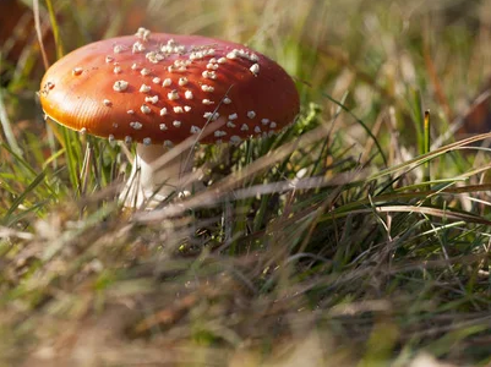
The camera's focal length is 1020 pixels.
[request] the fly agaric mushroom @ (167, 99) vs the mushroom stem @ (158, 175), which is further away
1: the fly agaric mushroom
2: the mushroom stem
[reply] 2
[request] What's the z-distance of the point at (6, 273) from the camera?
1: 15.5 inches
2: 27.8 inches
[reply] 1
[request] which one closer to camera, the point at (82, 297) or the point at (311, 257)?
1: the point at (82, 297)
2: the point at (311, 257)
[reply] 1
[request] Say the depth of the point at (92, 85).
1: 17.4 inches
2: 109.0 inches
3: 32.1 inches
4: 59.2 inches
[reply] 1
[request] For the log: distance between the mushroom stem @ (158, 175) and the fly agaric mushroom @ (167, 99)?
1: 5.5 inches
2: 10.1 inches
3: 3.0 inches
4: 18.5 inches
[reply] 3
